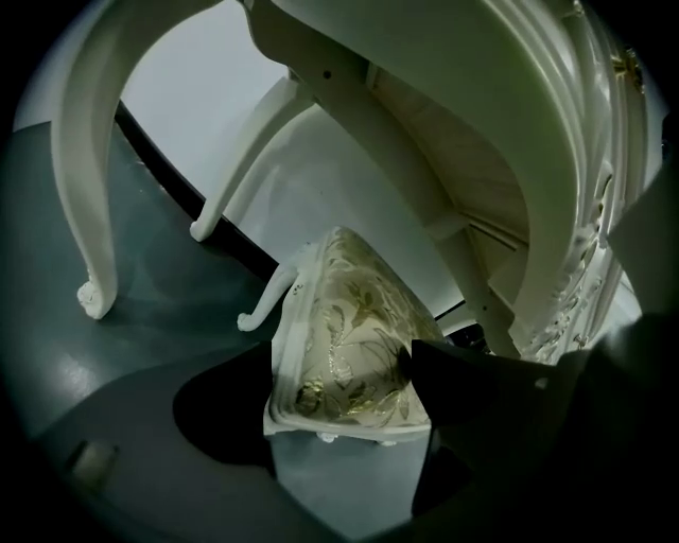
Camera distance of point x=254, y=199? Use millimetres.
Approximately 408 mm
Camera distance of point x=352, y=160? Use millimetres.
Approximately 354 mm
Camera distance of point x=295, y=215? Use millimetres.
Approximately 434 mm
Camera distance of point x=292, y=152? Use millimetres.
Approximately 345 mm
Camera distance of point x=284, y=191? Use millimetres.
Approximately 398 mm
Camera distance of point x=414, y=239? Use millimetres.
Approximately 454 mm
